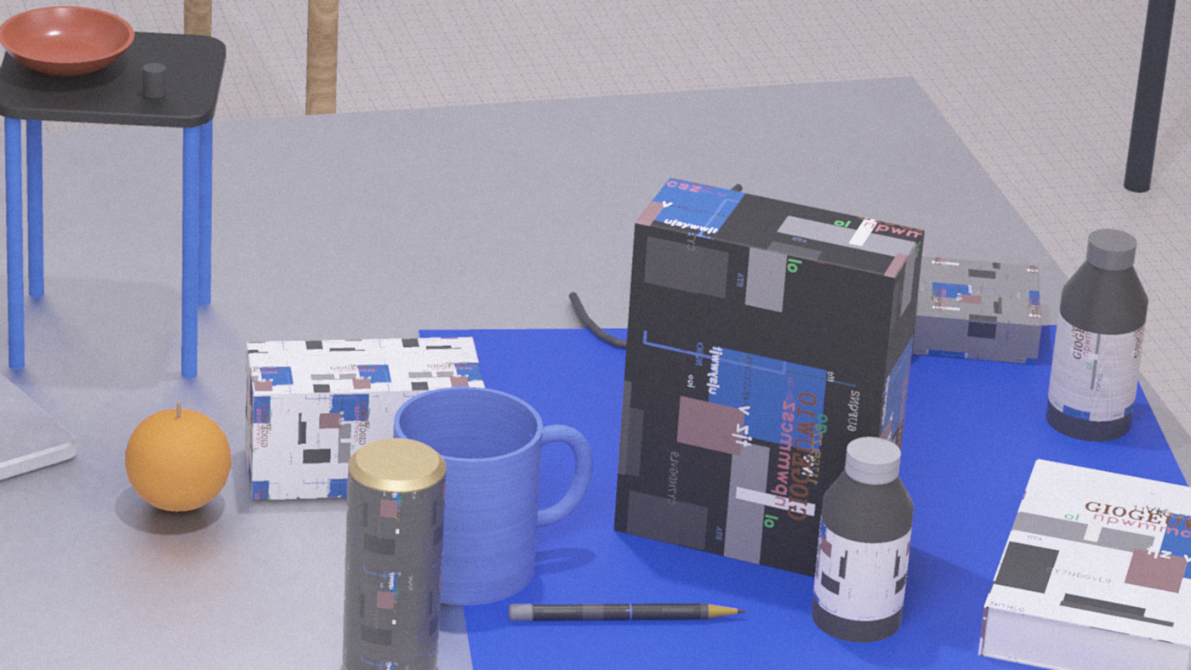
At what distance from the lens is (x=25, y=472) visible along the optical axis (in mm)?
2351

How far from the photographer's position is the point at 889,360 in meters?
2.225

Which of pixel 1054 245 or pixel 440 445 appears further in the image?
pixel 1054 245

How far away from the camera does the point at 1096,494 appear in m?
2.335

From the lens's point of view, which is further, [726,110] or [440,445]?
[726,110]

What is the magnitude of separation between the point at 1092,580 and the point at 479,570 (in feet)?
1.147

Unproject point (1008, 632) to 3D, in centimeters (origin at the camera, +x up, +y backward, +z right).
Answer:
(-16.8, -222.7, 23.3)

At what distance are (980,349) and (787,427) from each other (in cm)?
31.2

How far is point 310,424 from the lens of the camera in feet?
7.607

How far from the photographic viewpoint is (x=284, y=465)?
2330mm

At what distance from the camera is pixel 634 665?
2.208 meters

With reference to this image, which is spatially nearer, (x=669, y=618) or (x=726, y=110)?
(x=669, y=618)

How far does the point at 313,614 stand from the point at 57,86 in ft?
1.266

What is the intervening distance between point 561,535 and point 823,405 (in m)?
0.187

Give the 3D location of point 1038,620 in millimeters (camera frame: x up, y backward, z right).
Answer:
(-160, -2218, 249)

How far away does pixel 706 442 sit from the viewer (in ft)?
7.486

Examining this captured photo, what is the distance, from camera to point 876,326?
2209 millimetres
